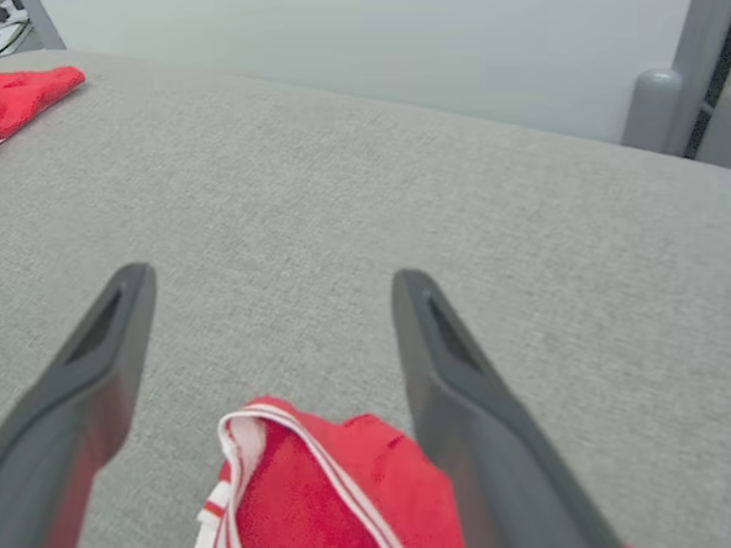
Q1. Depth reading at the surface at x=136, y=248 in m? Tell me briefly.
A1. I'd say 0.34 m.

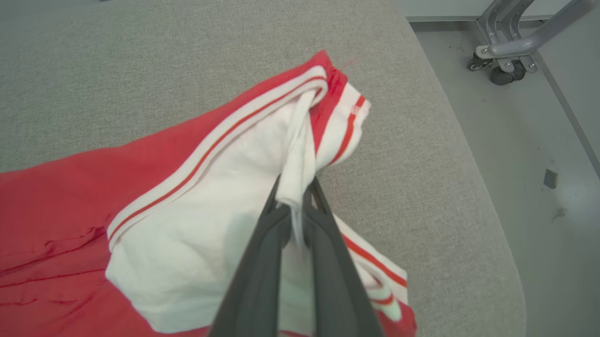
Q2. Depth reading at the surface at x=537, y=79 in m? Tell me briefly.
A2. I'd say 0.58 m.

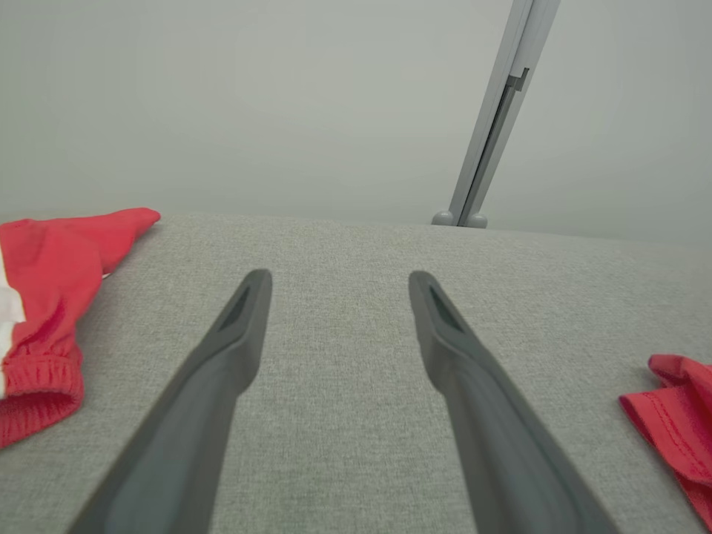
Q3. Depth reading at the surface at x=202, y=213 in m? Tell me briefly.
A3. I'd say 0.37 m.

